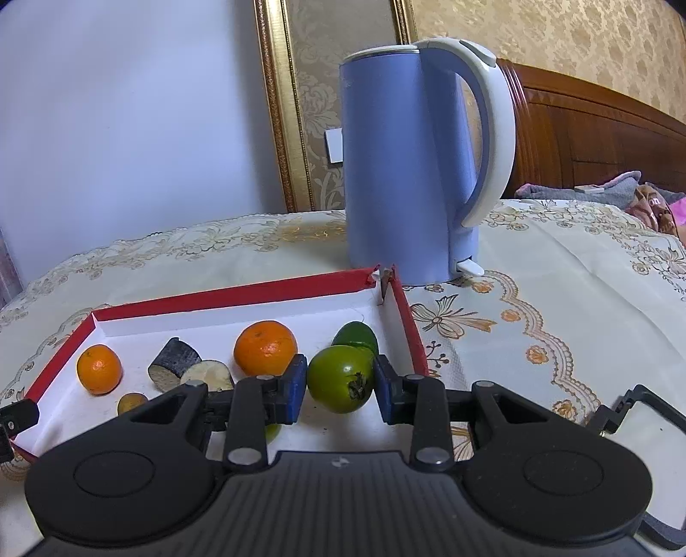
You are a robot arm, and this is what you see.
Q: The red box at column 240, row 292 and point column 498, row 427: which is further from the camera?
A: The red box at column 240, row 292.
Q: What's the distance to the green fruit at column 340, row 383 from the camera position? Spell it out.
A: Thirteen centimetres.
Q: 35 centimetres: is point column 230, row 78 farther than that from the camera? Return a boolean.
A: True
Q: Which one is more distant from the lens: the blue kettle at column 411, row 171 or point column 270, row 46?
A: Point column 270, row 46.
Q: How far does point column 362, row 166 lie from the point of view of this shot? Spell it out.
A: Twenty-eight centimetres.
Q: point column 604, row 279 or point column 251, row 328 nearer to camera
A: Point column 251, row 328.
